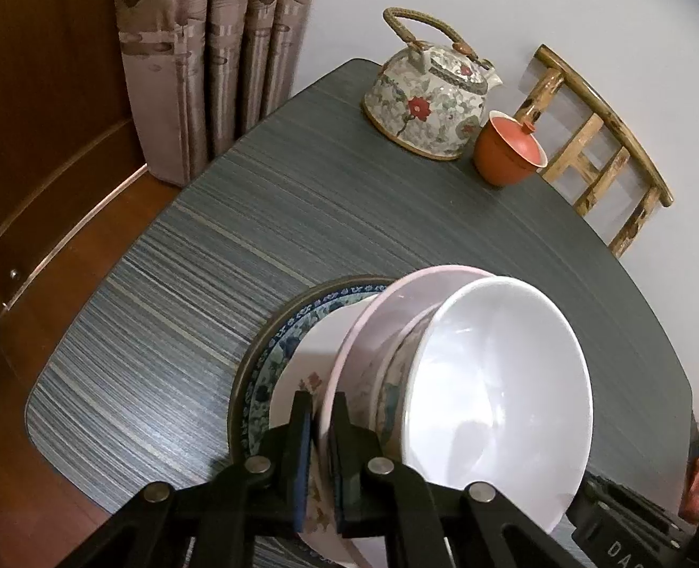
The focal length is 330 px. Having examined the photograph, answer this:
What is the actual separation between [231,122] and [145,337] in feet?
2.327

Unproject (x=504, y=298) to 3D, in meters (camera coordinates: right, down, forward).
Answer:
(0.069, 0.005, 0.134)

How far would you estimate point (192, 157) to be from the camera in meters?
0.695

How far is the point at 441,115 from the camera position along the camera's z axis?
293mm

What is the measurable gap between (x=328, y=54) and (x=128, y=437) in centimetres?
84.7

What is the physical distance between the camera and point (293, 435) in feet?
0.285

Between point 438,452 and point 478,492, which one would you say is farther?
point 438,452

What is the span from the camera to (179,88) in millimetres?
500

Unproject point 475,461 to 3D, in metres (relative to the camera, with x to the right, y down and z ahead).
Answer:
(0.068, 0.091, 0.144)

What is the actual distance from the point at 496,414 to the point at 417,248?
0.537ft

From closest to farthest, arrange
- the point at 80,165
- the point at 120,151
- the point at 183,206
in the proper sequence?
the point at 183,206 → the point at 80,165 → the point at 120,151

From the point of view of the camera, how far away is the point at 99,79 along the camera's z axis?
441mm

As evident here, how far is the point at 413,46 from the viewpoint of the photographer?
24.6cm

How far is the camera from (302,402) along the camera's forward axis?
107 mm

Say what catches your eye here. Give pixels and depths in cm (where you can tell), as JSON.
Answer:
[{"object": "pink plate", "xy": [395, 302], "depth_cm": 13.4}, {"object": "bamboo chair", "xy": [607, 177]}, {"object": "dark striped table", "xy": [272, 211], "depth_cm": 25.0}, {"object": "orange lidded cup", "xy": [510, 150], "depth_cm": 30.5}, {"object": "white flowered plate", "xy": [310, 365], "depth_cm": 17.2}, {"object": "blue-patterned plate", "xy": [272, 349], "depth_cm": 17.7}]

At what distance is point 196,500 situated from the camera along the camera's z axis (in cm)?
6.0

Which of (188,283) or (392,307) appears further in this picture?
(188,283)

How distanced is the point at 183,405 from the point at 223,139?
738 mm
